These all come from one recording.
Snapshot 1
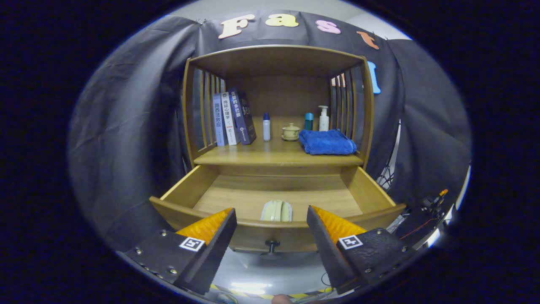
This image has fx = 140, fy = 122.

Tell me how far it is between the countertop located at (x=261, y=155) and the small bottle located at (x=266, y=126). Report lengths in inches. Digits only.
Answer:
8.2
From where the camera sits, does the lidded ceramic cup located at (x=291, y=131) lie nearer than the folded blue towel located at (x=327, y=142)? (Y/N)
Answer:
N
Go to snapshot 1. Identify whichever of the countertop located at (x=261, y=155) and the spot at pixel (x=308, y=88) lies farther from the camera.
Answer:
spot at pixel (x=308, y=88)
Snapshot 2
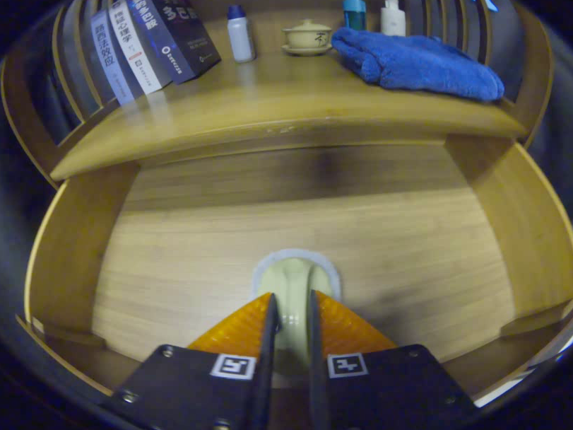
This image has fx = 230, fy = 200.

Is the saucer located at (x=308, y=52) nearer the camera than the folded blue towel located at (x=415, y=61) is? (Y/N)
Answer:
N
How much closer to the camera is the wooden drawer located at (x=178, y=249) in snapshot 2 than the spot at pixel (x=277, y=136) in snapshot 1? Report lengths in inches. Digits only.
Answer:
18.1
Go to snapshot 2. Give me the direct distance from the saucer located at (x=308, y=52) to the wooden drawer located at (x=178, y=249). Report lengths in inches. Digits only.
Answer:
14.2
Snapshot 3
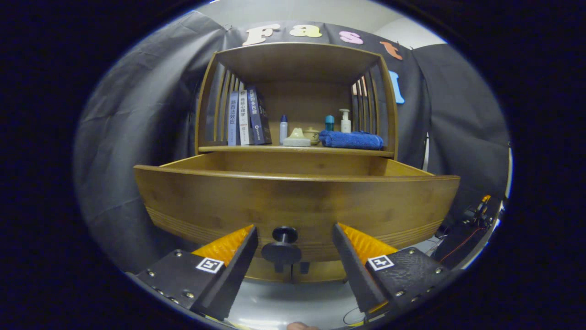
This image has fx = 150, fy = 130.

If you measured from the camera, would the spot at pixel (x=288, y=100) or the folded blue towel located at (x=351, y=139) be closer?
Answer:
folded blue towel located at (x=351, y=139)
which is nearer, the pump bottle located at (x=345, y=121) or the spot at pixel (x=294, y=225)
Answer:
spot at pixel (x=294, y=225)
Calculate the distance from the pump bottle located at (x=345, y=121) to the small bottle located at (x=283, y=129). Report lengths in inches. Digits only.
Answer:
10.4
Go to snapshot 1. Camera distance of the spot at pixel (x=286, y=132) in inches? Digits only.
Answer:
23.1
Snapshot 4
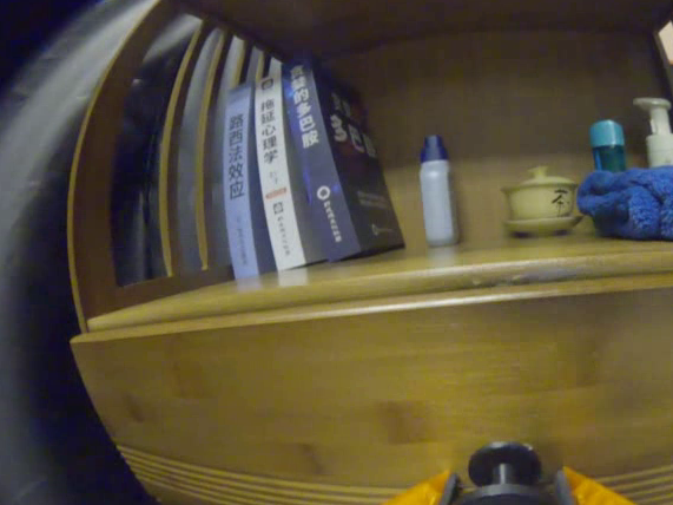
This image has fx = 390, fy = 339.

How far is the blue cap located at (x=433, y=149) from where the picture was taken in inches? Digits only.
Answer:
15.7
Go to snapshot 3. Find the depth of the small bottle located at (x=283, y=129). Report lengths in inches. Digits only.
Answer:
23.1
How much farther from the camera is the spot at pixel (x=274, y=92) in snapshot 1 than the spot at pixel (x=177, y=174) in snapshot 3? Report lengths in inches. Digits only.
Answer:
18.2
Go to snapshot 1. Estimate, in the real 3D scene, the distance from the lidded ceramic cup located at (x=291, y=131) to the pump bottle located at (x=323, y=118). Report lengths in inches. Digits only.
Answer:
6.6
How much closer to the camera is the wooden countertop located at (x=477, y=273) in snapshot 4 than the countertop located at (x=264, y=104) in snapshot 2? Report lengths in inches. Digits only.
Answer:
1.7
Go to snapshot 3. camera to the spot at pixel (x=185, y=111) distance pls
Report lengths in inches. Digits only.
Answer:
23.2
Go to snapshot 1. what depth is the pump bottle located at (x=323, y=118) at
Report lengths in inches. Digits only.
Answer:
22.4
